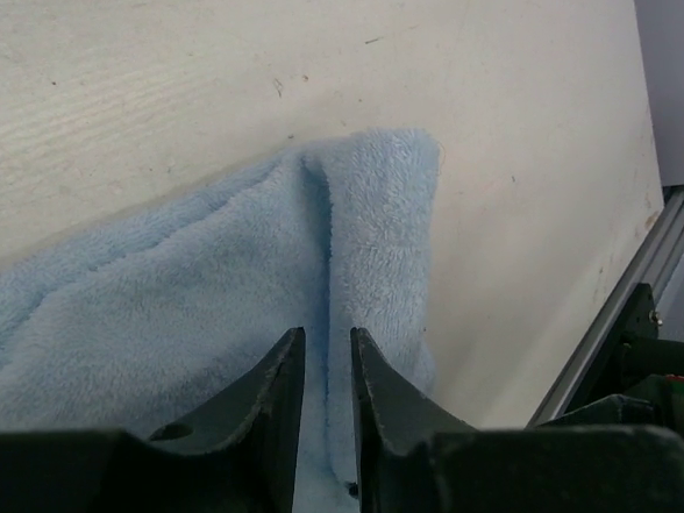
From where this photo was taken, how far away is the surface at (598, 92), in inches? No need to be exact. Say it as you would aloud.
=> fifteen inches
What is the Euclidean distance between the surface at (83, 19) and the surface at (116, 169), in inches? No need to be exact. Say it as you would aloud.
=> two inches
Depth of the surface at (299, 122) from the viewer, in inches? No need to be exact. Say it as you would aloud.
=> eight inches
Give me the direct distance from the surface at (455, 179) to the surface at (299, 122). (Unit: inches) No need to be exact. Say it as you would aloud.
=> four inches
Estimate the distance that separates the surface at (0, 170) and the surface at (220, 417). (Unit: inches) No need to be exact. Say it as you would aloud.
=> four inches
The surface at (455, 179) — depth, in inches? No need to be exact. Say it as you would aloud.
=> ten inches
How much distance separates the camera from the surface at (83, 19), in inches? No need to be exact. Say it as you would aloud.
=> six inches
